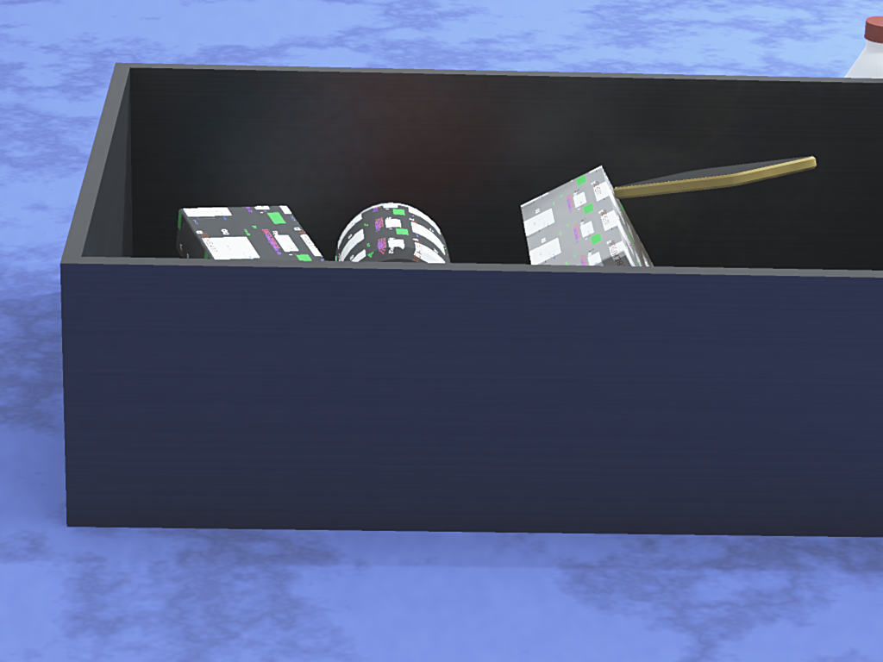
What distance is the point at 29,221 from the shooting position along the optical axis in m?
2.07

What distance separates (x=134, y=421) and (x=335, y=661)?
8.33 inches

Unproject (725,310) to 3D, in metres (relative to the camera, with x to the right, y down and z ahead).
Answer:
(0.167, -0.012, 1.545)

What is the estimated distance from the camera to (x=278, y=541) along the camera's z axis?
1575mm

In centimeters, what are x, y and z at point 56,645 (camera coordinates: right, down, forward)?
(-21.2, 17.3, 145.1)

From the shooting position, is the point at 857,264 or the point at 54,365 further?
the point at 857,264

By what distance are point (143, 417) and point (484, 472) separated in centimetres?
20.6

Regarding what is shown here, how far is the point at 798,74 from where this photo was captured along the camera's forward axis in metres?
2.50

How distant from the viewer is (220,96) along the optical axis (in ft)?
6.20

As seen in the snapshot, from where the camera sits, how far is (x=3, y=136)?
2259 millimetres

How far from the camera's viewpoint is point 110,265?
1520 mm

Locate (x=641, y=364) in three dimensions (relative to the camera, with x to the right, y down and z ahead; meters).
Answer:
(0.118, 0.020, 1.556)

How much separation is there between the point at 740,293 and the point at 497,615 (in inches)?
9.31

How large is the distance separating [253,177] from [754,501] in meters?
0.50

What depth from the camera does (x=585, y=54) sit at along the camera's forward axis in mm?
2543

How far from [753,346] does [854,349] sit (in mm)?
61

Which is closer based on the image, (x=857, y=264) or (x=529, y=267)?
(x=529, y=267)

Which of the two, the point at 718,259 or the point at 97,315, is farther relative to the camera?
the point at 718,259

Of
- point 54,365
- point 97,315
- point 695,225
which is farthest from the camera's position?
point 695,225

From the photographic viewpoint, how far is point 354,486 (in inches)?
62.21

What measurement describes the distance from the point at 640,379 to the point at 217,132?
1.548ft

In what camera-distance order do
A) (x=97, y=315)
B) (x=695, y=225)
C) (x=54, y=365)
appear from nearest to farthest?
1. (x=97, y=315)
2. (x=54, y=365)
3. (x=695, y=225)

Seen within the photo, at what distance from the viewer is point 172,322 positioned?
1536 mm
